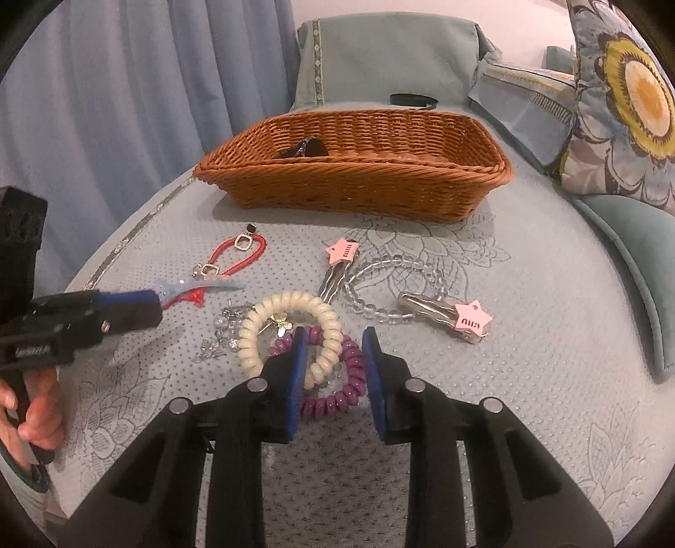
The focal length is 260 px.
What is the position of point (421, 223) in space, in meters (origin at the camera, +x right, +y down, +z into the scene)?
(0.073, -0.043, 0.211)

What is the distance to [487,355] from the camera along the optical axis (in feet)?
0.41

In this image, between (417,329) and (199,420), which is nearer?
(199,420)

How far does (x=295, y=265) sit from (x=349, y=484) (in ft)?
0.49

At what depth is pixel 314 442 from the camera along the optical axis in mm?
105

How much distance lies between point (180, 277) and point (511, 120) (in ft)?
2.34

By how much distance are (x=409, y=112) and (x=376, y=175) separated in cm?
18.9

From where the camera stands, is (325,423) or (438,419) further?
(325,423)

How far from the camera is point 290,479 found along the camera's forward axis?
93 mm

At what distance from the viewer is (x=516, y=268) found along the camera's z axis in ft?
0.55

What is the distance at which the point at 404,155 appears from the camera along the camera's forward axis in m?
0.30

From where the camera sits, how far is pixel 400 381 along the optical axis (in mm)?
82

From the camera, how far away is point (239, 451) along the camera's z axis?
0.05 m

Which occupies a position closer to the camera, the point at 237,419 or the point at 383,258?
the point at 237,419

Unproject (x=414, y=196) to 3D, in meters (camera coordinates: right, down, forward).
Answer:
(0.061, -0.059, 0.187)

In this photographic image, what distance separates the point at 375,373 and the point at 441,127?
0.31 meters

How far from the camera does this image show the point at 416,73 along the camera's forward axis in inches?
30.51
